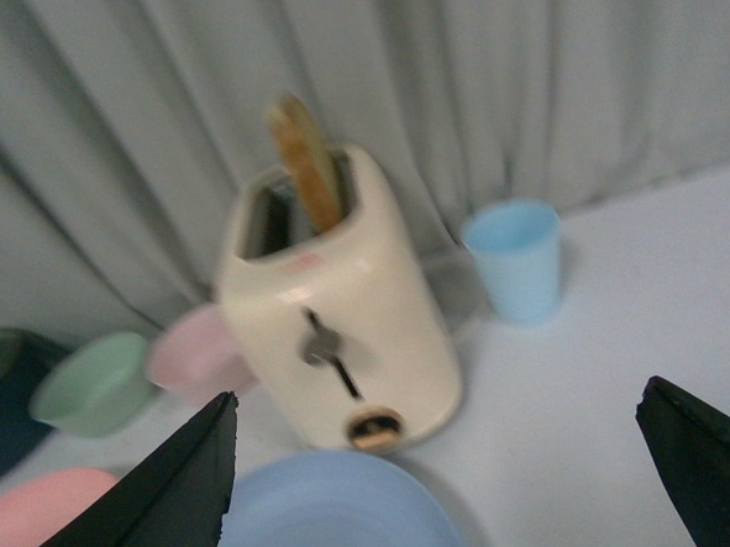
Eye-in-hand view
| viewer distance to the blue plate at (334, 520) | 35 centimetres |
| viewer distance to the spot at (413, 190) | 46 centimetres |
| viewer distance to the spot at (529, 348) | 43 centimetres |
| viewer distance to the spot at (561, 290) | 47 centimetres |
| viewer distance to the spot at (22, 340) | 56 centimetres |
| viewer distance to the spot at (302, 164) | 33 centimetres |
